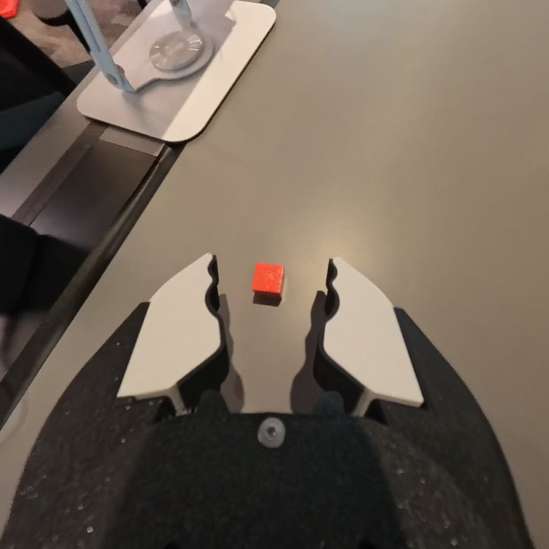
<question>what is distance of the grey table seen at (386, 148) to the camera</question>
<answer>8in</answer>
<question>Say the depth of the small red cube seen at (268, 279).</question>
<answer>6in</answer>
<question>Camera-to-pixel (458, 111) range?</question>
<answer>8in</answer>
<question>Where along the depth axis is pixel (186, 252), counting from the camera?</question>
<answer>8in</answer>
